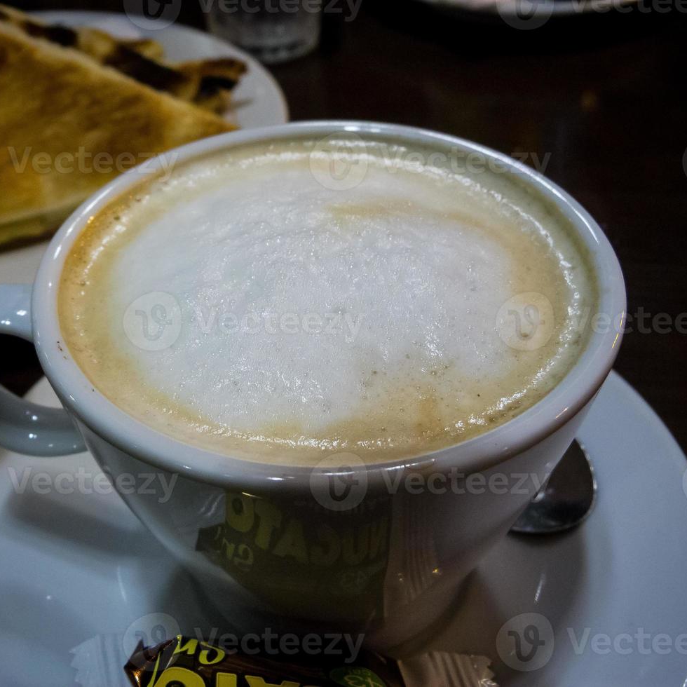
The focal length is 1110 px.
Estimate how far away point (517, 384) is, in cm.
18.5
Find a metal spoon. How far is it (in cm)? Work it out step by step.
Location: (561, 496)
Opposite edges: (534, 533), (589, 459)
Size in the image = √((589 - 534)² + (533 - 459)²) = 92 px
Physical size ≈ 1.9 cm
Distance = focal length · physical size / size in the image = 1110 · 1.9 / 92 = 22.9 cm
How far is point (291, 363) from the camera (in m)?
0.185
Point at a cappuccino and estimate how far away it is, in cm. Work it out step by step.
Location: (326, 301)
Opposite edges: (59, 304), (594, 297)
Size in the image = √((594 - 59)² + (304 - 297)²) = 535 px
Physical size ≈ 9.5 cm
Distance = focal length · physical size / size in the image = 1110 · 9.5 / 535 = 19.7 cm
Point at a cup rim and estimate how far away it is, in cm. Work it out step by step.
Location: (301, 477)
Opposite edges: (36, 344), (622, 322)
Size in the image = √((622 - 36)² + (344 - 322)²) = 586 px
Physical size ≈ 9.4 cm
Distance = focal length · physical size / size in the image = 1110 · 9.4 / 586 = 17.8 cm
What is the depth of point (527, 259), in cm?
20.8
